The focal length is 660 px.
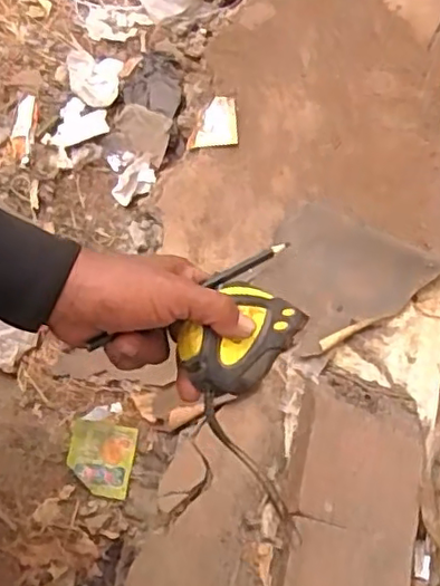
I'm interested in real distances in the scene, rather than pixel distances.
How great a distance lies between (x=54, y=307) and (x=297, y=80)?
66.0cm

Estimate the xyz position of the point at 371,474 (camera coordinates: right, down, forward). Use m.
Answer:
(0.147, 0.179, 0.692)

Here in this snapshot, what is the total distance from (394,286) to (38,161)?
517 millimetres

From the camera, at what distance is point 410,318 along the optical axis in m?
0.813

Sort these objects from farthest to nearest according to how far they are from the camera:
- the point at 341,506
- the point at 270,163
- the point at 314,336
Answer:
the point at 270,163 → the point at 314,336 → the point at 341,506

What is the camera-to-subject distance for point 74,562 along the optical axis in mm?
722

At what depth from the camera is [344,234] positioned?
2.781ft

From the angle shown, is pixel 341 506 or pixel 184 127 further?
pixel 184 127

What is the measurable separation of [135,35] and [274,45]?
23.4 cm

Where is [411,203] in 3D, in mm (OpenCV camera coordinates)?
(243, -117, 881)

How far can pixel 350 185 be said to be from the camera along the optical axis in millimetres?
891

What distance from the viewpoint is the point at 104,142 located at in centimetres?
96.7

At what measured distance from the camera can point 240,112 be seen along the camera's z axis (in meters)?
0.923

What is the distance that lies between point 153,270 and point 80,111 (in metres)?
0.652

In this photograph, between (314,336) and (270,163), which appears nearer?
(314,336)

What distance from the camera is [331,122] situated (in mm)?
932

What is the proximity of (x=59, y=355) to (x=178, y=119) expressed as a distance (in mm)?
392

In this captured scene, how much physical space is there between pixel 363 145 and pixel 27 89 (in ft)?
1.696

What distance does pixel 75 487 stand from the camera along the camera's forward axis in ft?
2.490

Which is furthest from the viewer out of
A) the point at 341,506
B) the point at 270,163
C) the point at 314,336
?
the point at 270,163

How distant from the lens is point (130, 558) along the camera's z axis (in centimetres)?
72.2

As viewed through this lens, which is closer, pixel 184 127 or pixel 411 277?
pixel 411 277

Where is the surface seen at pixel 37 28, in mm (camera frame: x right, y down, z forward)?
(-305, -443, 1061)
